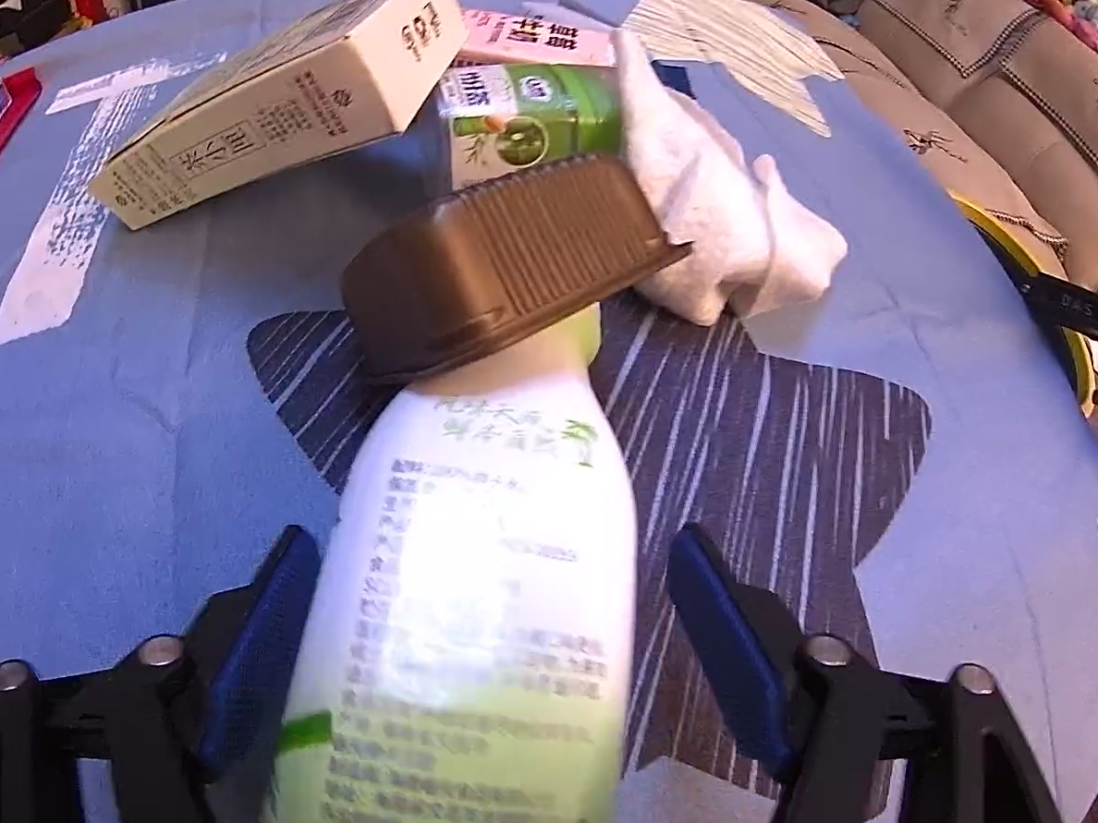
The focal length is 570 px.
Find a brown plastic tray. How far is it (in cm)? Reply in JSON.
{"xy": [510, 266], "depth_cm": 9.7}
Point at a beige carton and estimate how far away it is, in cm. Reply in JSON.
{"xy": [277, 98], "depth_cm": 12.6}
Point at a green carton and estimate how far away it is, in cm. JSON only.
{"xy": [538, 118], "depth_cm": 15.3}
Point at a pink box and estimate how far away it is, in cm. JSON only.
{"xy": [538, 38], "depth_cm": 20.2}
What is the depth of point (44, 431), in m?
0.13
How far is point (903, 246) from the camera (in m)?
0.22
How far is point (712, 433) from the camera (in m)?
0.15
